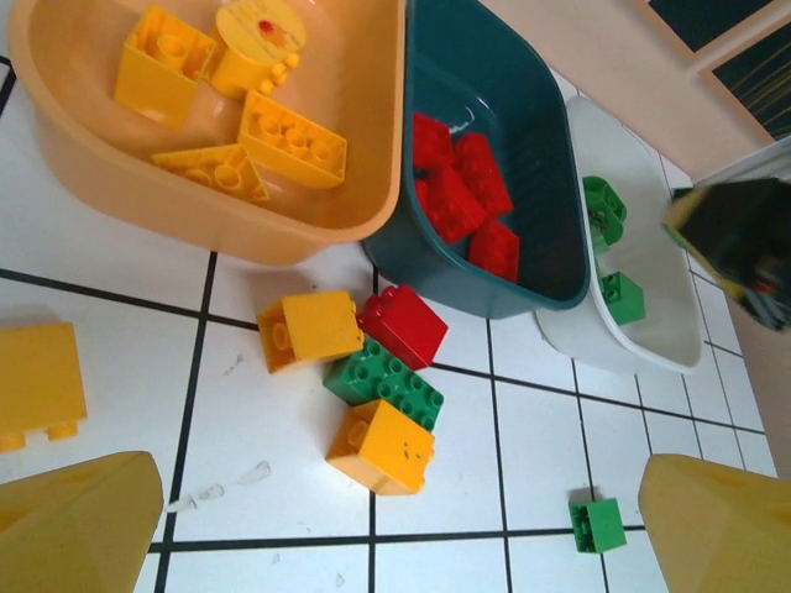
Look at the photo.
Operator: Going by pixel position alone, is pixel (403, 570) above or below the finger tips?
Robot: Below.
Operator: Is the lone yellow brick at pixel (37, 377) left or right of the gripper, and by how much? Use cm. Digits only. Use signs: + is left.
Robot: 13.1
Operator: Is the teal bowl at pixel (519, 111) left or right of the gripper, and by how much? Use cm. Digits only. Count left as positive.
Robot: -10.8
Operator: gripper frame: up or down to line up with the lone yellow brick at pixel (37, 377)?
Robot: down
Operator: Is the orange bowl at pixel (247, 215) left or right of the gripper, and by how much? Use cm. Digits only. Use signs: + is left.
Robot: 5.9
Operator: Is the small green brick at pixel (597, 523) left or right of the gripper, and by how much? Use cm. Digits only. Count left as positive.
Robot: -13.9
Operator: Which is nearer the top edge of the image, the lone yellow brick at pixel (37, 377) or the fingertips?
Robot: The lone yellow brick at pixel (37, 377).
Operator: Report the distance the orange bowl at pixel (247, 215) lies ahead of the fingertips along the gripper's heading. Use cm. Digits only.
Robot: 11.8
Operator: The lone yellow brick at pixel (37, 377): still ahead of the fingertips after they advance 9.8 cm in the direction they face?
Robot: No.
